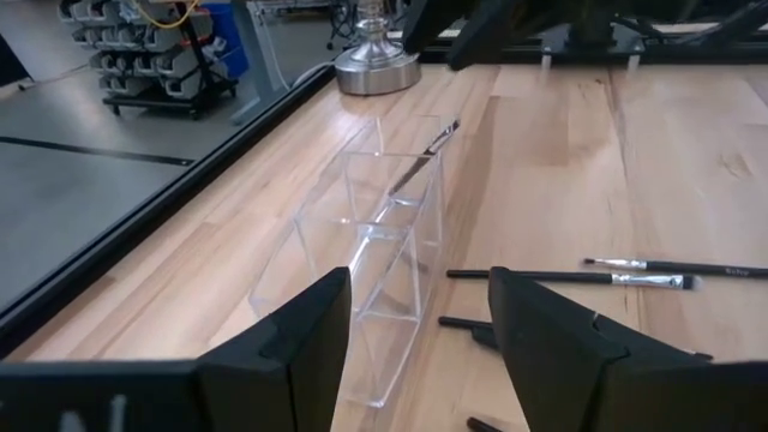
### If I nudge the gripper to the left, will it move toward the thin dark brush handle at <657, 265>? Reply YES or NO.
NO

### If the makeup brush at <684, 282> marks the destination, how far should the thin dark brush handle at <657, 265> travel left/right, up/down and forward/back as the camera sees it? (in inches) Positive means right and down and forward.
[+0.3, +0.3, -0.5]

